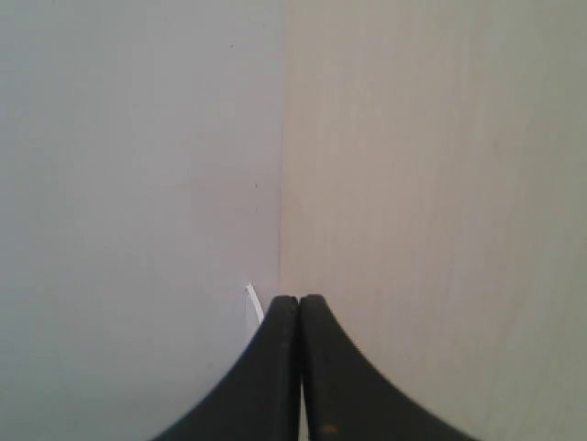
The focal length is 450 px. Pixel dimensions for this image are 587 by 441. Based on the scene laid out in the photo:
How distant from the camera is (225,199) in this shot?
672mm

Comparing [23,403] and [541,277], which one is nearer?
[541,277]

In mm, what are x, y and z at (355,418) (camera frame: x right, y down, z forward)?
(9, 31, 65)

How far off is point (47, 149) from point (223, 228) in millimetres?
255

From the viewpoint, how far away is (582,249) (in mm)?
219

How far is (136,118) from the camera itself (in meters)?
0.61

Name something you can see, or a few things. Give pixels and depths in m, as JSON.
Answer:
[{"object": "table", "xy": [440, 184], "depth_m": 0.319}, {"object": "container", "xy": [256, 306], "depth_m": 0.660}, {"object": "wall", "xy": [138, 184], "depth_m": 0.631}]

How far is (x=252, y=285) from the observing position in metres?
0.72

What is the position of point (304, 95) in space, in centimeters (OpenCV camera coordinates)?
(1.5, -13.5, 57.1)

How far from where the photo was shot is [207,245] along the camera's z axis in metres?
0.68

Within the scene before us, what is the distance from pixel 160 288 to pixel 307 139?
0.32m

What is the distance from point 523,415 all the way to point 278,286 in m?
0.50

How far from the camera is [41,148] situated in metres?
0.59

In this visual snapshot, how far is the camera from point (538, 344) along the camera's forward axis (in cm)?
24.8

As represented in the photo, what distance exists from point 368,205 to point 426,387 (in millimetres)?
160

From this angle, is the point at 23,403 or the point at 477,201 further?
the point at 23,403

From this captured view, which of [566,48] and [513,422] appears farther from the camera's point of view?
[513,422]

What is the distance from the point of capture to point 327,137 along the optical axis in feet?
1.66
